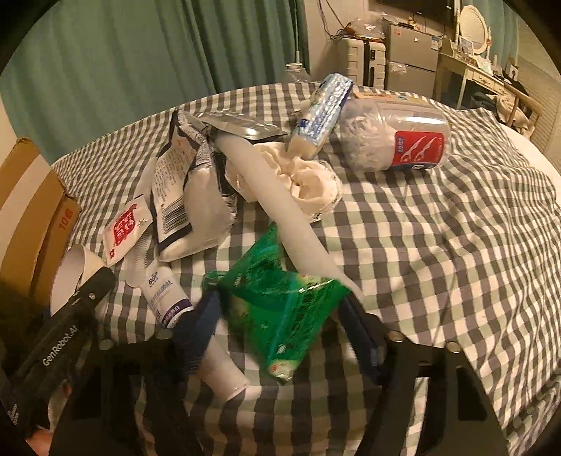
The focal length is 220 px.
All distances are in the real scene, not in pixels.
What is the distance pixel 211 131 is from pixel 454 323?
23.2 centimetres

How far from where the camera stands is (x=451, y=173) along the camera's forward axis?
0.510ft

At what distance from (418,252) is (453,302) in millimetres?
42

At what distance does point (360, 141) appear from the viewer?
141mm

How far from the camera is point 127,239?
15.2cm

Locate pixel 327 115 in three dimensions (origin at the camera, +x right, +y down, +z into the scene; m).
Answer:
(0.033, -0.082, 0.131)

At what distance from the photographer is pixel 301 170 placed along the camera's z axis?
144 millimetres

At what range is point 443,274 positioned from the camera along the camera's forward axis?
0.346 feet

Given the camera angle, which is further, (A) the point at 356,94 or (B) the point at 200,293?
(A) the point at 356,94

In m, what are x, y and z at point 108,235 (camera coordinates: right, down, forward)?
(-0.165, 0.001, 0.162)

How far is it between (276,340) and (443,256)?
11.7 cm

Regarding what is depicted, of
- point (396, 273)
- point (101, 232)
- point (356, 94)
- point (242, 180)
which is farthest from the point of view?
point (356, 94)

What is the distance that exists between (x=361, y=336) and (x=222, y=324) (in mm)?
80

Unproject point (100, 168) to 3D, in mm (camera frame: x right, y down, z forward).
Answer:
(-289, -108, 247)

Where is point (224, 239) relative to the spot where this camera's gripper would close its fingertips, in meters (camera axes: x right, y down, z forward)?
(-0.039, -0.034, 0.016)

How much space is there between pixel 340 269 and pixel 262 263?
51 mm

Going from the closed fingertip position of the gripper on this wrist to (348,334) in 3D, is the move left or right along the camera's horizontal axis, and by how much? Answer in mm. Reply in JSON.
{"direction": "right", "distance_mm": 30}

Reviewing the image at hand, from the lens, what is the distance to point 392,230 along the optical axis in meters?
0.134

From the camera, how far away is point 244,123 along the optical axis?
0.179 metres

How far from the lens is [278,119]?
0.734ft

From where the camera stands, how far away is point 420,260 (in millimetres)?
118

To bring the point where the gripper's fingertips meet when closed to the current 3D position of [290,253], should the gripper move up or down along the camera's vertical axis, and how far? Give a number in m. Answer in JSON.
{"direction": "up", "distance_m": 0.027}

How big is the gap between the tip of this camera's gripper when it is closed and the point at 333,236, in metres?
0.049

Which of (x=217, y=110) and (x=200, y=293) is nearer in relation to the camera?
(x=200, y=293)

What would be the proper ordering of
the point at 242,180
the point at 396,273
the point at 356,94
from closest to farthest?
the point at 396,273, the point at 242,180, the point at 356,94

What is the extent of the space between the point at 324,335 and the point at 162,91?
5.113 feet

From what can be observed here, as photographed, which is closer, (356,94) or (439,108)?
(356,94)
